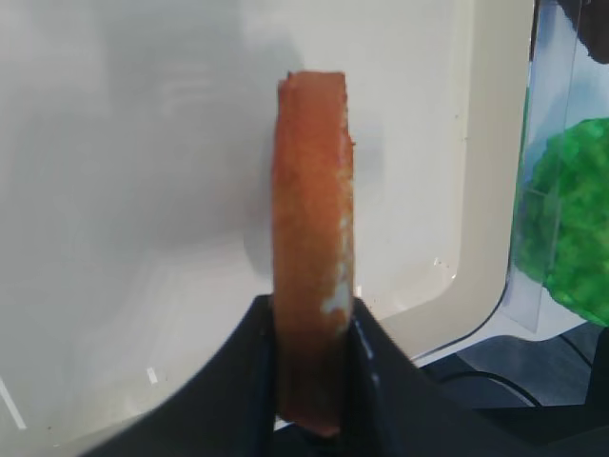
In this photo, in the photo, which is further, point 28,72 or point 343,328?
point 28,72

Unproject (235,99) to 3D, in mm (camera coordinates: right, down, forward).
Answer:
(-25, -39, 169)

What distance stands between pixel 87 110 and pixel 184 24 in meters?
0.042

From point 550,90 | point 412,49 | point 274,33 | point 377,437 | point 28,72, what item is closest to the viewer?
point 377,437

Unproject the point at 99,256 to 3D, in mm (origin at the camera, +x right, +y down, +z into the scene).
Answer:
(-74, 18, 169)

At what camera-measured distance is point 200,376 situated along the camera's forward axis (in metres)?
0.080

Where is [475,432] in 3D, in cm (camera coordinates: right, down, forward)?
(2.3, 3.0, 6.3)

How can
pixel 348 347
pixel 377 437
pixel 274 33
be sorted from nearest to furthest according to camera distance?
pixel 377 437 → pixel 348 347 → pixel 274 33

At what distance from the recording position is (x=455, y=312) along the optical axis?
0.787 ft

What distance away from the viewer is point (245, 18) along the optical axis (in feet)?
0.528

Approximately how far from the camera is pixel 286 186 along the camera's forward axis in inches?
3.58

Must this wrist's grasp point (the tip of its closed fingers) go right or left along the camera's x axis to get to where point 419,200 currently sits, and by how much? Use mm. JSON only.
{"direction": "right", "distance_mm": 52}

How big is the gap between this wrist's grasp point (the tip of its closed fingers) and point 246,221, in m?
0.073

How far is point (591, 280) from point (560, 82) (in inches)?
3.90

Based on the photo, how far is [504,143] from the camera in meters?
0.207

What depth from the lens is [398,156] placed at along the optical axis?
0.206m

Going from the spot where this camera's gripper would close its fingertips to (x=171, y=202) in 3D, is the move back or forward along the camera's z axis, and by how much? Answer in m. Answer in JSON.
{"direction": "forward", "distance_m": 0.052}

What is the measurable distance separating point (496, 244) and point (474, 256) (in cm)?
1.5

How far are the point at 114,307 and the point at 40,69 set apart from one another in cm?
8.8

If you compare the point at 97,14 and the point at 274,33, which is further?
the point at 274,33

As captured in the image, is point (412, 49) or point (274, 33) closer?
point (274, 33)

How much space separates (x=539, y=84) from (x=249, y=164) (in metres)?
0.141

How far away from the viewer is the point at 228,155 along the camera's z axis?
0.174m

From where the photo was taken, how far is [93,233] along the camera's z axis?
0.544 feet

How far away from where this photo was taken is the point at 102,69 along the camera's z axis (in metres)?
0.149

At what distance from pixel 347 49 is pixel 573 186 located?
13.0 cm

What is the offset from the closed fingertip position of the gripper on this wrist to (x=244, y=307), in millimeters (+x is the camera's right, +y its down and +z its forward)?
(-28, 15, 81)
